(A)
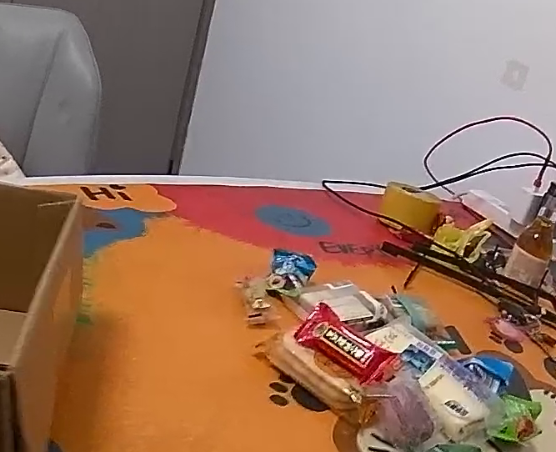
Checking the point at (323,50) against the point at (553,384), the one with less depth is the point at (553,384).
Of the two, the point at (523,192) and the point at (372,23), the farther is the point at (372,23).
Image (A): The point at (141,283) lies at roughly fifty-three centimetres from the camera.
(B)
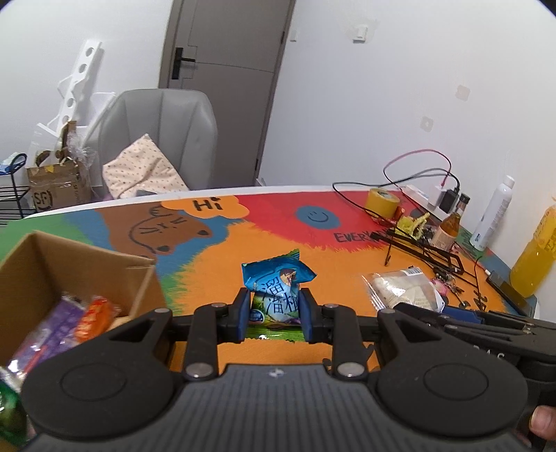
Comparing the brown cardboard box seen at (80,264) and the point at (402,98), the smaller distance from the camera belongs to the brown cardboard box seen at (80,264).
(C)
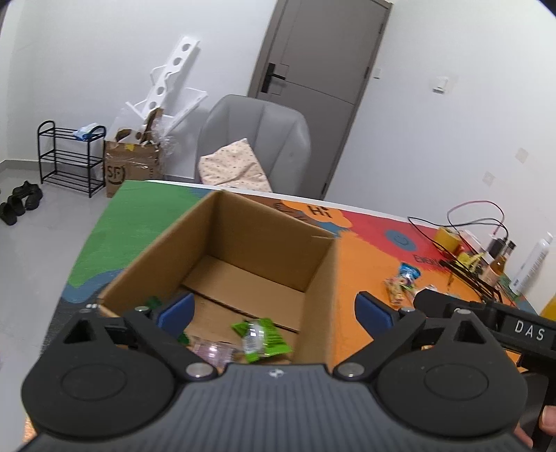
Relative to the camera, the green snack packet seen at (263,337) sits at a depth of twenty-three centimetres.
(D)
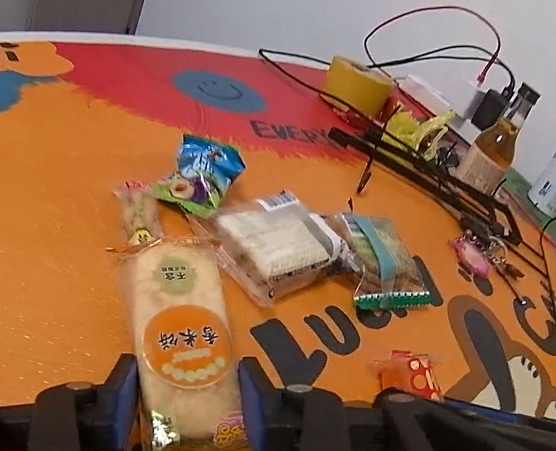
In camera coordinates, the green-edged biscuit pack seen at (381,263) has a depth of twenty-eight centimetres.
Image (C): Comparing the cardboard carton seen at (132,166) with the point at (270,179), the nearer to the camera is the point at (270,179).
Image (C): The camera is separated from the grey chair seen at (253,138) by one hundred ten centimetres.
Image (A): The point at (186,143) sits two hundred forty-one centimetres from the camera.
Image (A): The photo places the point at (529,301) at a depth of seventy-four centimetres.
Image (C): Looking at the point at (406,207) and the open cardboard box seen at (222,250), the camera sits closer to the open cardboard box seen at (222,250).
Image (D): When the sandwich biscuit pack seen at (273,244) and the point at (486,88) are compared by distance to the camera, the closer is the sandwich biscuit pack seen at (273,244).
